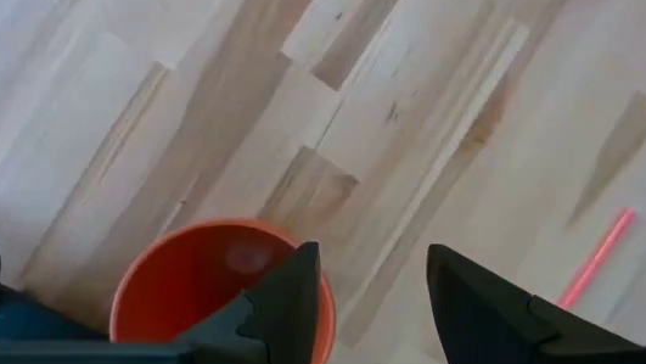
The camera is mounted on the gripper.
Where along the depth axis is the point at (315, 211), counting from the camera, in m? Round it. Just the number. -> 0.26
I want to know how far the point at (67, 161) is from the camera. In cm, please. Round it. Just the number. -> 24
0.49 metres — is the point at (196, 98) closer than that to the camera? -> yes
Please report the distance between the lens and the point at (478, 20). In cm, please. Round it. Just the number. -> 27
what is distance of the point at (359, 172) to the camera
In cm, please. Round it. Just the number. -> 26
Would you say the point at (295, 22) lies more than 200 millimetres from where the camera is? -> yes
